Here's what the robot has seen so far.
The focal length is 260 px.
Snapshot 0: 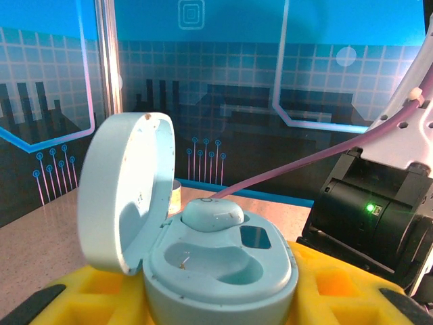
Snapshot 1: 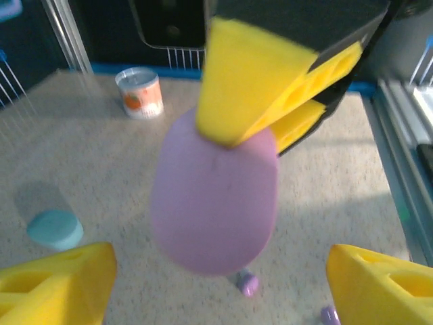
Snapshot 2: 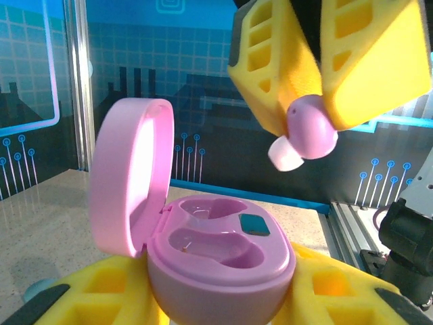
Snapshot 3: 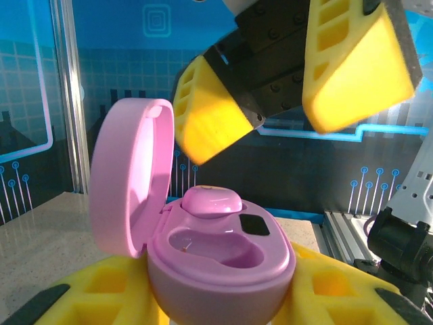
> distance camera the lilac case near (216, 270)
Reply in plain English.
By my estimate, the lilac case near (216, 270) is 2.2 in from the camera.
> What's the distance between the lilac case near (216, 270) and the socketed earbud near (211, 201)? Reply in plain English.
The socketed earbud near (211, 201) lies at a distance from the lilac case near (216, 270) of about 1.3 in.
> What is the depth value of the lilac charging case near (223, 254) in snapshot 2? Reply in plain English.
The lilac charging case near (223, 254) in snapshot 2 appears at a camera distance of 2.9 in.
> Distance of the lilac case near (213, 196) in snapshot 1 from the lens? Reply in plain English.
From where the picture was taken, the lilac case near (213, 196) in snapshot 1 is about 3.2 in away.
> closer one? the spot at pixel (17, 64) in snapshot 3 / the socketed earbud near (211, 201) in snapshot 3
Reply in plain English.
Of the spot at pixel (17, 64) in snapshot 3 and the socketed earbud near (211, 201) in snapshot 3, nearest the camera position is the socketed earbud near (211, 201) in snapshot 3.
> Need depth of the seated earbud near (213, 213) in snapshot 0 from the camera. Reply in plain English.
The z-distance from the camera to the seated earbud near (213, 213) in snapshot 0 is 3.3 in.
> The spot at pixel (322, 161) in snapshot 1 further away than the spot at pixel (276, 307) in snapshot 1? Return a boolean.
true
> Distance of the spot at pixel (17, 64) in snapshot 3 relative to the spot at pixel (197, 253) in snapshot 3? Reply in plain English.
The estimated distance from the spot at pixel (17, 64) in snapshot 3 to the spot at pixel (197, 253) in snapshot 3 is 29.1 in.
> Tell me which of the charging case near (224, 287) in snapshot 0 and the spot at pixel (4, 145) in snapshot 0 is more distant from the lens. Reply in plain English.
Between the spot at pixel (4, 145) in snapshot 0 and the charging case near (224, 287) in snapshot 0, the one that lies farther from the camera is the spot at pixel (4, 145) in snapshot 0.
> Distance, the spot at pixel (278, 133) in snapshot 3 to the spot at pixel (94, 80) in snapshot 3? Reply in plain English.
The distance from the spot at pixel (278, 133) in snapshot 3 to the spot at pixel (94, 80) in snapshot 3 is 20.9 in.
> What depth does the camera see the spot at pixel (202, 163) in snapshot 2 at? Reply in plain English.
Looking through the camera, the spot at pixel (202, 163) in snapshot 2 is about 29.7 in away.
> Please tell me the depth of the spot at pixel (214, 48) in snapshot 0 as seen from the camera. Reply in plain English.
The camera sees the spot at pixel (214, 48) in snapshot 0 at a depth of 27.7 in.
